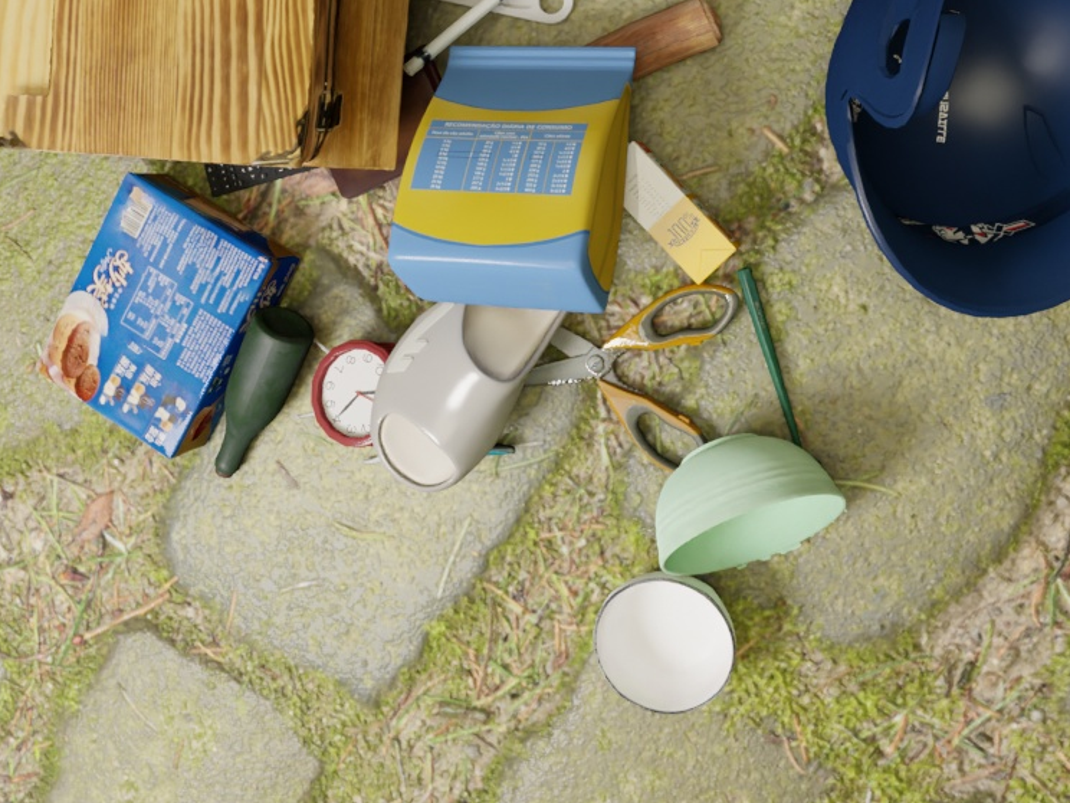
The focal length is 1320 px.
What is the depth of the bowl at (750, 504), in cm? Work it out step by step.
Edge pixels: (656, 547), (844, 497)
True size ≈ 15.1 cm
Size in the image = sqrt((844 - 656)^2 + (547 - 497)^2) = 195 px
Distance = focal length * true size / size in the image = 1320 * 15.1 / 195 = 102.2 cm
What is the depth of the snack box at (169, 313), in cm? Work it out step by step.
Edge pixels: (218, 208), (110, 420)
True size ≈ 21.0 cm
Size in the image = sqrt((218 - 110)^2 + (420 - 208)^2) = 238 px
Distance = focal length * true size / size in the image = 1320 * 21.0 / 238 = 116.5 cm
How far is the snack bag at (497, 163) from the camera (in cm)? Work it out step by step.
Edge pixels: (512, 47), (512, 308)
True size ≈ 19.9 cm
Size in the image = 308 - 47 = 261 px
Distance = focal length * true size / size in the image = 1320 * 19.9 / 261 = 100.6 cm
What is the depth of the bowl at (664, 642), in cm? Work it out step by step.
Edge pixels: (594, 642), (735, 642)
True size ≈ 11.6 cm
Size in the image = 735 - 594 = 141 px
Distance = focal length * true size / size in the image = 1320 * 11.6 / 141 = 108.6 cm
